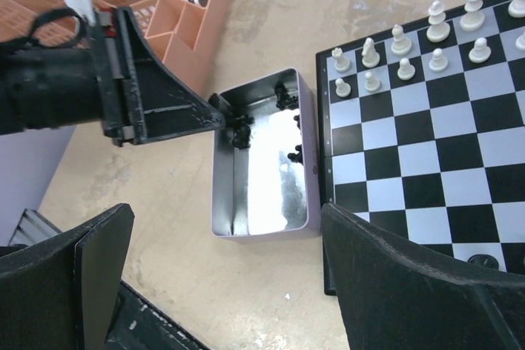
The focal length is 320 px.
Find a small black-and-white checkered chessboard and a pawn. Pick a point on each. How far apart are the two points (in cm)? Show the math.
Small black-and-white checkered chessboard: pixel (429, 150), depth ≈ 29.6 cm
Pawn: pixel (479, 53), depth ≈ 28.9 cm
Difference across the image ≈ 9.7 cm
Depth difference = 29.6 - 28.9 = 0.7 cm
Distance = sqrt(difference across the image^2 + depth difference^2) = sqrt(9.7^2 + 0.7^2) = 9.7 cm
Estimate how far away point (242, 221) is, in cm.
39.7
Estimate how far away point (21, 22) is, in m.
0.507
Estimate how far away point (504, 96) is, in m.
0.276
